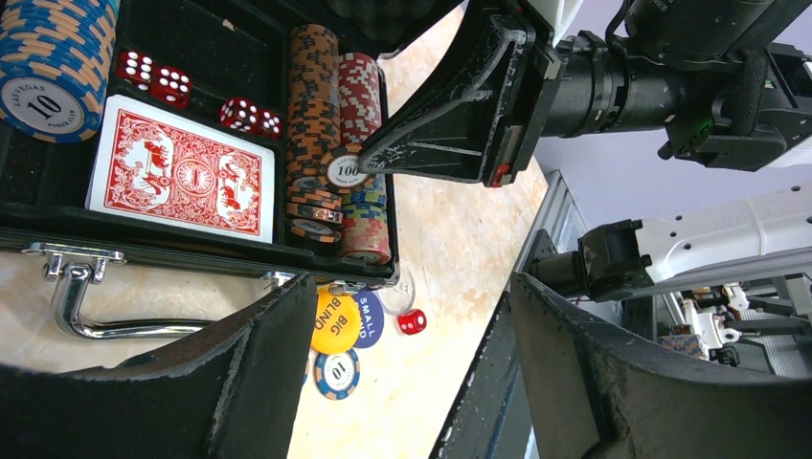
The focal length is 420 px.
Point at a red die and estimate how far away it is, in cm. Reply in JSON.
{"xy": [170, 88], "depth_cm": 22.8}
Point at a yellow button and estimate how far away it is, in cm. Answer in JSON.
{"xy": [336, 329], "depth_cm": 29.5}
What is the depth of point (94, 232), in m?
0.174
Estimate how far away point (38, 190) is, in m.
0.186
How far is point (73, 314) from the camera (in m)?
0.179
